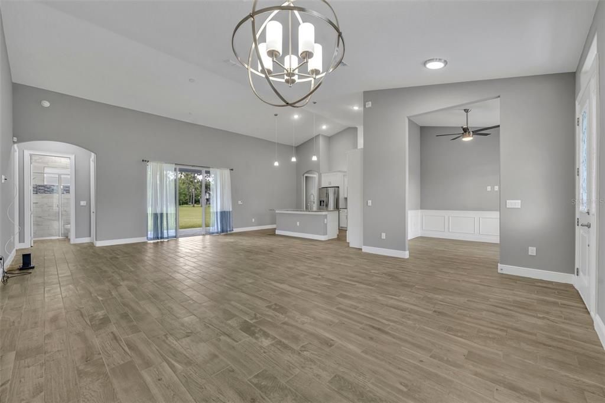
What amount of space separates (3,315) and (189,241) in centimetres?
457

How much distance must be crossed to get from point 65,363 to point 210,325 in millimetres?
975

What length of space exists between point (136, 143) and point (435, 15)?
7029mm

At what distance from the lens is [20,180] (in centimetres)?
615

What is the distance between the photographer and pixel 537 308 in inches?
109

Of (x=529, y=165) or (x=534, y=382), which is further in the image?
(x=529, y=165)

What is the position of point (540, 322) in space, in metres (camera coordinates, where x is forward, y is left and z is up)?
(2.44, -2.21, -1.13)

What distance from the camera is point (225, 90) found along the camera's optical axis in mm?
6273

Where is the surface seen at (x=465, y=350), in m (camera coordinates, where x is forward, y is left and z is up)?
(1.97, -1.22, -1.12)

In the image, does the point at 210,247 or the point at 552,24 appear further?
the point at 210,247

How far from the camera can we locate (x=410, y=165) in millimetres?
7402

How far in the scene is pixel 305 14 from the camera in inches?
125

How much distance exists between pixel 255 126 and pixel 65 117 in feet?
15.6

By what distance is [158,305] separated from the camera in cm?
279

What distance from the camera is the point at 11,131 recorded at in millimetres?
4898

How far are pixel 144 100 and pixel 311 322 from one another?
656cm

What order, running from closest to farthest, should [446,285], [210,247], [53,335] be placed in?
[53,335] → [446,285] → [210,247]

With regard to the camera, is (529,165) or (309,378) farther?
(529,165)

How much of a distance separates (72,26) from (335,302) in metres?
5.26

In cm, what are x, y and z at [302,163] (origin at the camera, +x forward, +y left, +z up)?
(1074, -1, 156)

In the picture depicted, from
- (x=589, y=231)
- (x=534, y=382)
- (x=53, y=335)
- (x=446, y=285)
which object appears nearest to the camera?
(x=534, y=382)

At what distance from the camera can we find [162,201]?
727 centimetres

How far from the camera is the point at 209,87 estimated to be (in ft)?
19.7
